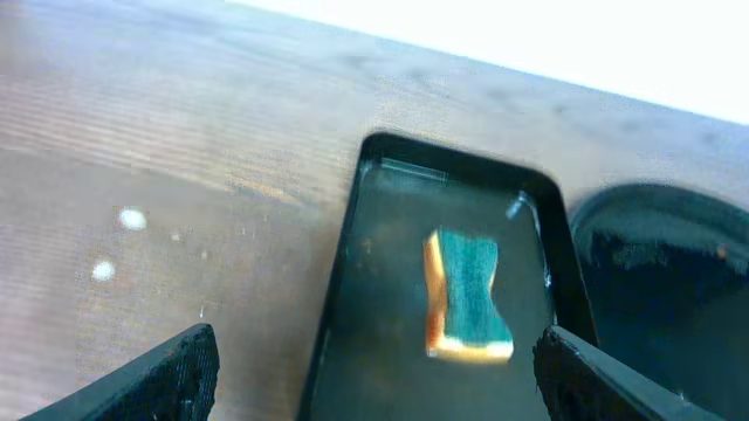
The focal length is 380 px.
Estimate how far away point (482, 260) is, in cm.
28.8
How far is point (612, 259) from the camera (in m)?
0.349
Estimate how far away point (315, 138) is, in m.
0.383
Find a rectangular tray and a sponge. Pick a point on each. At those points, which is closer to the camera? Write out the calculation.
Rectangular tray: pixel (427, 186), depth ≈ 36.4 cm
Sponge: pixel (469, 337), depth ≈ 24.7 cm
Compare the depths: 24.7 < 36.4
Answer: sponge
